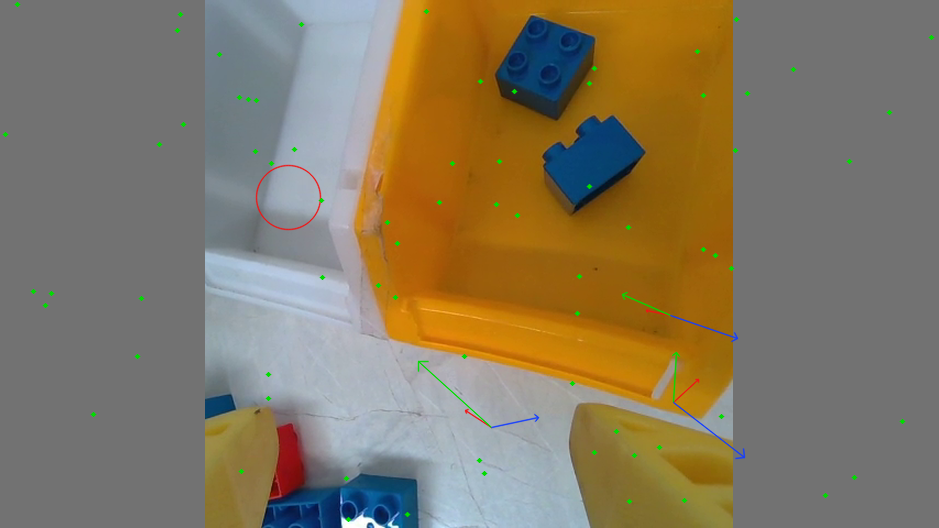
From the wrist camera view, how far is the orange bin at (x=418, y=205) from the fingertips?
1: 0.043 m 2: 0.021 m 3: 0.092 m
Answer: 3
